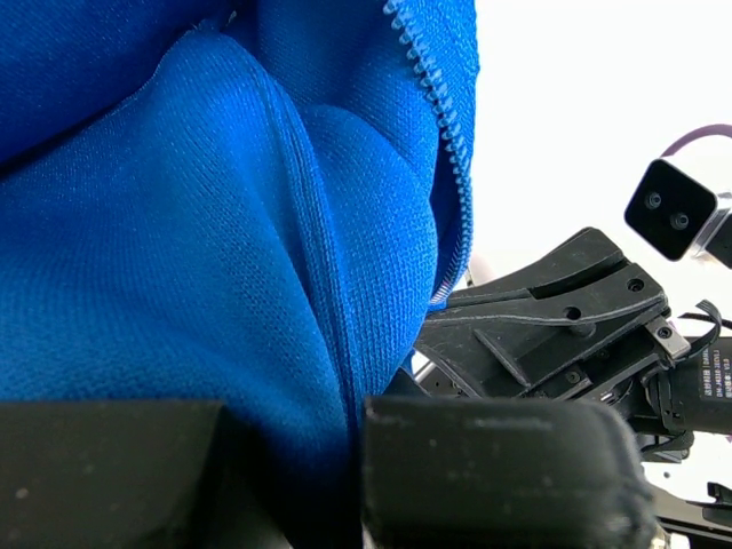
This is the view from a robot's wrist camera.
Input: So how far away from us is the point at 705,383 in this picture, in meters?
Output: 0.244 meters
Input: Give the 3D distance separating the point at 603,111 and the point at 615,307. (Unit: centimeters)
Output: 49.6 centimeters
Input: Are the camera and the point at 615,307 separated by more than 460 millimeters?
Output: Nope
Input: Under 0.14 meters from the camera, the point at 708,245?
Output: Nope
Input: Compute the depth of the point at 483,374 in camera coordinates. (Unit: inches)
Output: 8.4 inches
